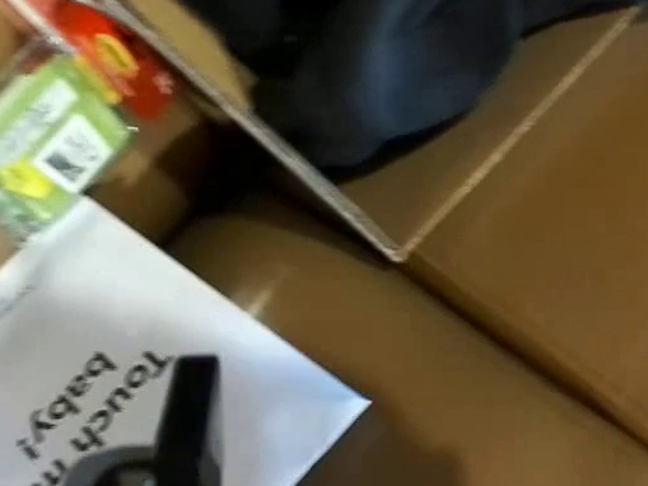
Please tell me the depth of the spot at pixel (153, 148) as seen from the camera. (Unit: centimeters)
72.3 cm

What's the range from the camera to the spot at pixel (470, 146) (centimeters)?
55.5 cm

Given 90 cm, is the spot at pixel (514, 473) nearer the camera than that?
yes

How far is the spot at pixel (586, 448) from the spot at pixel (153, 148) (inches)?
16.1 in

